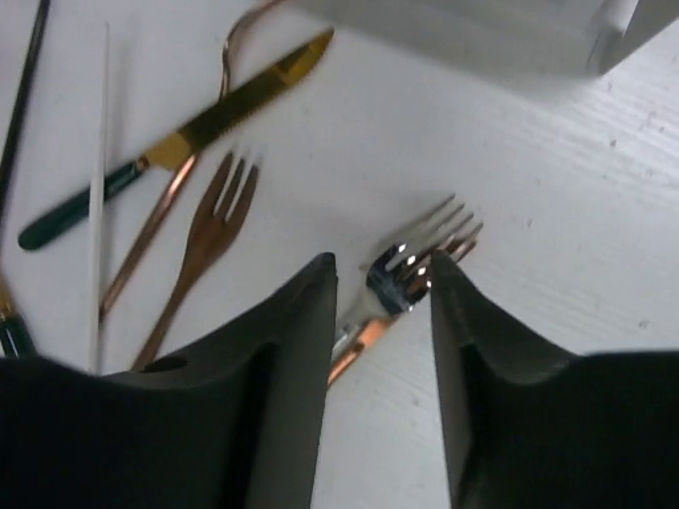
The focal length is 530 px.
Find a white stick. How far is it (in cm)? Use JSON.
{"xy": [97, 183], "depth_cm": 26.2}
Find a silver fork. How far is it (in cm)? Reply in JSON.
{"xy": [397, 280], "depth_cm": 24.3}
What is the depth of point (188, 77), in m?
0.256
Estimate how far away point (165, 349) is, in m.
0.267
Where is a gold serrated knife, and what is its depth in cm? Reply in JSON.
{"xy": [280, 77], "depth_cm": 24.1}
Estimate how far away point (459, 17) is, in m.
0.237
